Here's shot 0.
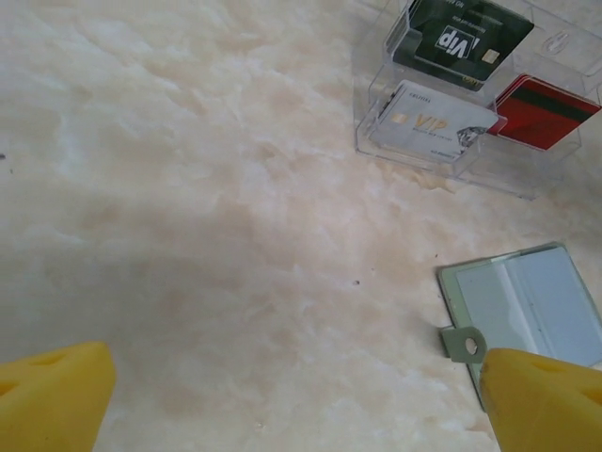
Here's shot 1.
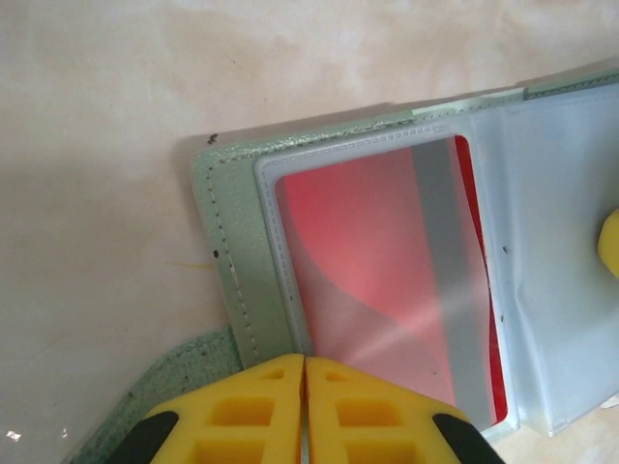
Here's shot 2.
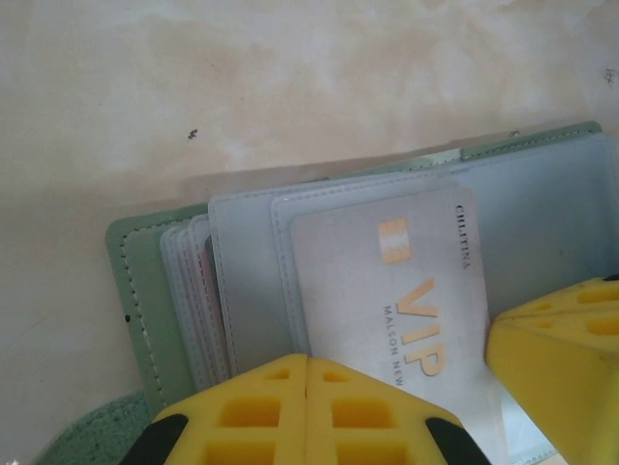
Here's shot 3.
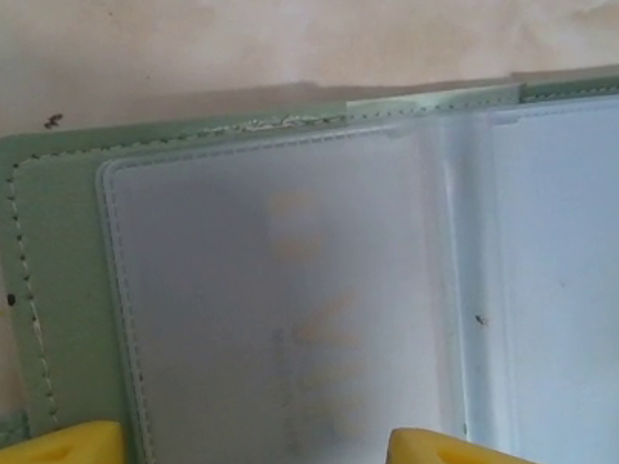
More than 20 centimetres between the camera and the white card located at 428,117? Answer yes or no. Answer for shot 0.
Yes

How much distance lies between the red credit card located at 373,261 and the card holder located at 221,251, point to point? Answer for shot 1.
3.8 centimetres

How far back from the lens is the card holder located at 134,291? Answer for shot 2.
9.2 centimetres

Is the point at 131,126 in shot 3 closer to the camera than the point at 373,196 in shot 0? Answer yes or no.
Yes

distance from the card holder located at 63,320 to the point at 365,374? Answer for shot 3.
5.2 centimetres

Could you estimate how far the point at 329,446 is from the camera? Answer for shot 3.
10.5 centimetres

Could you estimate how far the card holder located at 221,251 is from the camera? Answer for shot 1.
8.9 centimetres

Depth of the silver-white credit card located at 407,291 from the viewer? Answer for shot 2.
10.5 centimetres

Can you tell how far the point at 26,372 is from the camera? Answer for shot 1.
7.9 centimetres

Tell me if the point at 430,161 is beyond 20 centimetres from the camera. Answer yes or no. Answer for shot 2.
No

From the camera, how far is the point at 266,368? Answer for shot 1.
8.2 centimetres

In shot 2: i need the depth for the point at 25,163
8.5 centimetres

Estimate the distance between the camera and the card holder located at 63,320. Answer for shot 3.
8.6 centimetres

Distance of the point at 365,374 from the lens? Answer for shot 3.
10.7 centimetres

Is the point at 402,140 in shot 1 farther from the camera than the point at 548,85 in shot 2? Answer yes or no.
No

